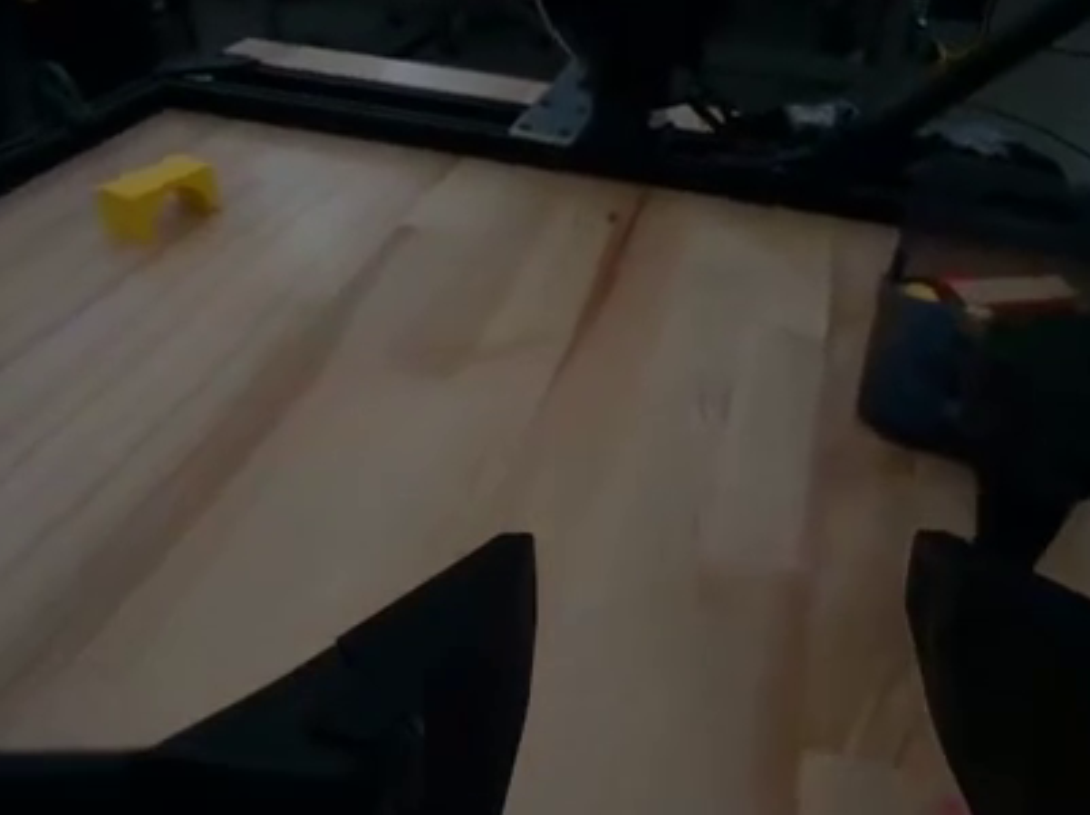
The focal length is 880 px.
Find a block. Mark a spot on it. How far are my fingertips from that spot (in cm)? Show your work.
Where the fingertips would meet: at (728, 580), depth ~ 11.0 cm
Block: at (131, 199), depth ~ 52.1 cm
Forward = object depth - fingertip depth = 52.1 - 11.0 = 41.1 cm
Right of the fingertips ~ -31.7 cm
Down from the fingertips ~ -15.5 cm
Distance = sqrt(forward**2 + right**2 + down**2) = sqrt(41.1**2 + (-31.7)**2 + (-15.5)**2) = 54.2 cm
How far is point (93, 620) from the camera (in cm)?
32.0
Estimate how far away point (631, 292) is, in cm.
53.7
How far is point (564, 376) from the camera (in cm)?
46.4
